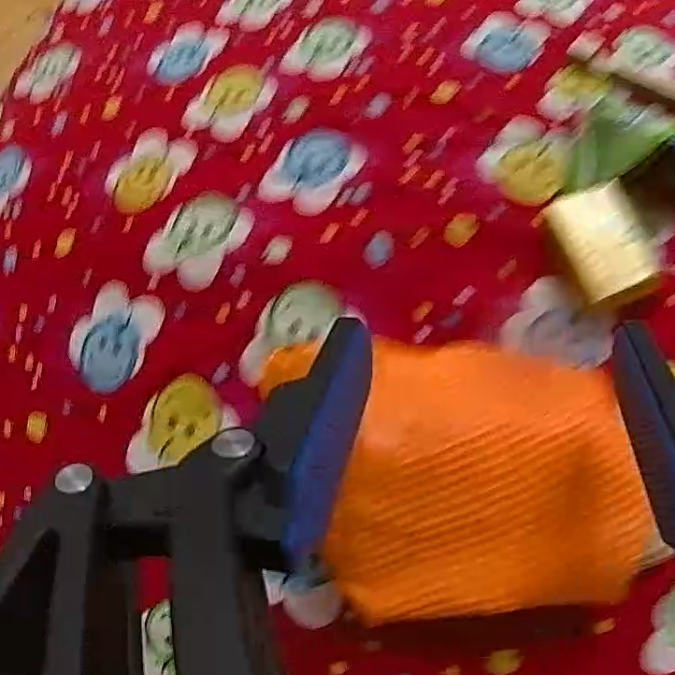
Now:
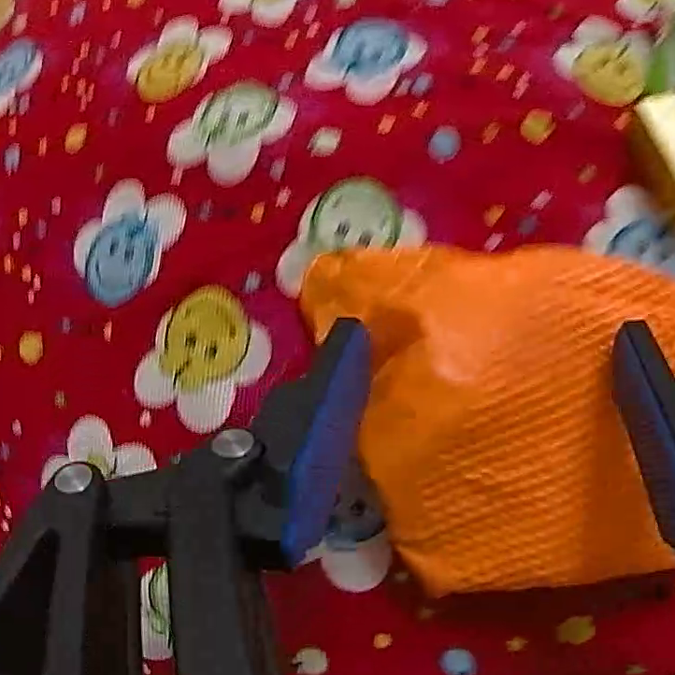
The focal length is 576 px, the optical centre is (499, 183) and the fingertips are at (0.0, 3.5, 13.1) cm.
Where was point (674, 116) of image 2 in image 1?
[583, 213]
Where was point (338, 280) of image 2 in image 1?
[291, 370]
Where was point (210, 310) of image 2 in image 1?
[188, 397]
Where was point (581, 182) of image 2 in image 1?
[500, 278]
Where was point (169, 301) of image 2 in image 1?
[153, 388]
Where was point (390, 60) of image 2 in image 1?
[333, 170]
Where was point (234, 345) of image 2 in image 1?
[209, 425]
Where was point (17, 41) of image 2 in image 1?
[6, 147]
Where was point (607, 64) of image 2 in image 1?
[528, 163]
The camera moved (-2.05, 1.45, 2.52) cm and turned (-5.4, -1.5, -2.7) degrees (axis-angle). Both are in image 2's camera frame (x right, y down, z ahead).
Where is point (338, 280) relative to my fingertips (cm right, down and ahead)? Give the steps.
Same point in image 1: (291, 370)
Lens distortion: too large to triangulate
Depth ≈ 13.7 cm
Right of the camera ≈ -4.0 cm
Down from the camera ≈ 2.4 cm
From the fingertips = (right, down, depth) − fingertips = (-4.0, 2.4, 13.7) − (0.0, 3.5, 13.1) = (-4.0, -1.1, 0.6) cm
If I closed now, would that point be between the fingertips? maybe
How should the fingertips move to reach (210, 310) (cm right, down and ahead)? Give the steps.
Same point in image 1: (188, 397)
Lens distortion: too large to triangulate
Depth ≈ 14.2 cm
Right of the camera ≈ -8.0 cm
Down from the camera ≈ 3.5 cm
From the fingertips = (right, down, depth) − fingertips = (-8.0, 3.5, 14.2) − (0.0, 3.5, 13.1) = (-8.0, 0.0, 1.1) cm
If I closed now, would that point be between the fingertips? no
